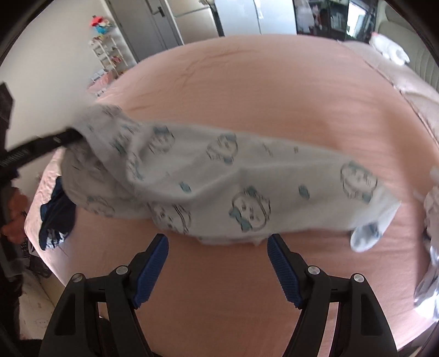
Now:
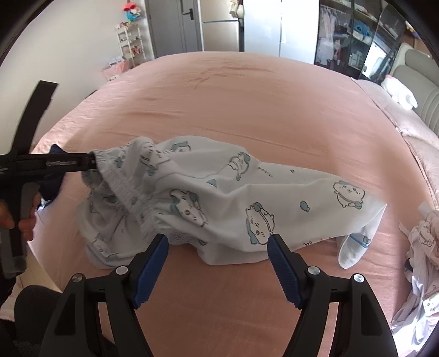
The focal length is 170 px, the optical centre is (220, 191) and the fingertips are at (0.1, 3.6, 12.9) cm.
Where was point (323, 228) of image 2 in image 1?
[326, 218]
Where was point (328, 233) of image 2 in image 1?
[333, 223]
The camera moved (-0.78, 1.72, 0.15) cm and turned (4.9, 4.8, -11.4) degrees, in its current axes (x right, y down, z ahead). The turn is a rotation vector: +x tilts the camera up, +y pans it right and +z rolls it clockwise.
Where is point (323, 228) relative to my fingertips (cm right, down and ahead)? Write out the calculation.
In image 1: (326, 218)
Lens distortion: too large to triangulate
Depth by eye ≈ 14.1 cm
Right of the camera ≈ 10.0 cm
Down from the camera ≈ 3.6 cm
Offset = (right, down, depth) − fingertips = (10.0, 3.6, 14.1) − (0.1, 3.6, 12.9) = (9.9, 0.0, 1.2) cm
If I closed now, would that point be between the fingertips? no
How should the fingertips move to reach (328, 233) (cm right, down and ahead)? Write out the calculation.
In image 1: (333, 223)
Lens distortion: too large to triangulate
Depth by eye ≈ 13.7 cm
Right of the camera ≈ 10.5 cm
Down from the camera ≈ 4.0 cm
Offset = (right, down, depth) − fingertips = (10.5, 4.0, 13.7) − (0.1, 3.6, 12.9) = (10.4, 0.4, 0.8) cm
If I closed now, would that point be between the fingertips? no
